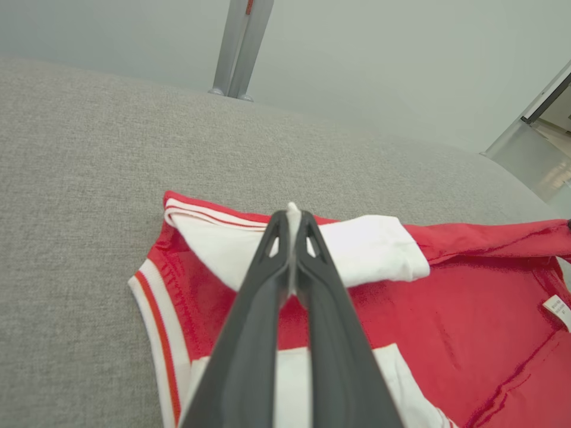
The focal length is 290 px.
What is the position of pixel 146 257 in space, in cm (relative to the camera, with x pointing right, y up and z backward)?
(-7.8, -2.5, -16.2)

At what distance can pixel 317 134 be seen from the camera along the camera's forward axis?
35.8 cm

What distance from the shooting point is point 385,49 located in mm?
675

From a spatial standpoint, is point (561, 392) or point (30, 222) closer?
point (30, 222)

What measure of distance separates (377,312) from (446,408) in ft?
0.213

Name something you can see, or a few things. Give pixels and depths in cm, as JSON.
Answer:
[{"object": "garment", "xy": [498, 297], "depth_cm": 25.9}, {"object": "metal post", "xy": [245, 50], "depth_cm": 59.3}]

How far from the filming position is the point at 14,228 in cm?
15.1

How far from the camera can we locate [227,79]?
62.9 cm

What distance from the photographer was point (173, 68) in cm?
57.8

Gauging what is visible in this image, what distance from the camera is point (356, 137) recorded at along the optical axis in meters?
0.396

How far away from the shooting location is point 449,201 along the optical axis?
1.166 feet

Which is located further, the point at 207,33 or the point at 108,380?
the point at 207,33

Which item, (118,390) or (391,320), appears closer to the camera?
(118,390)

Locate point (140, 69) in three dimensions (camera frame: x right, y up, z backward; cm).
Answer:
(-28.9, 29.0, -56.2)

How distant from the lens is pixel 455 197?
37.2 centimetres

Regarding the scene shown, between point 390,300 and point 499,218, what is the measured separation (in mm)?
277

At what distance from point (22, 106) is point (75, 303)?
0.179 m

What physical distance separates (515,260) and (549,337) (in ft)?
0.266
